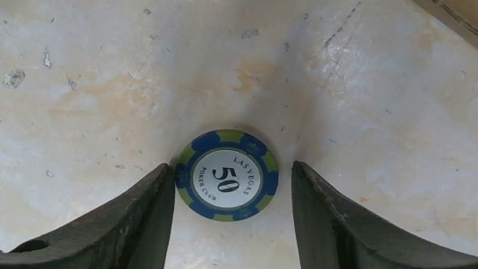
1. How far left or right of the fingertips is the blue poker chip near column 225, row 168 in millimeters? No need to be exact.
Left 3 mm.
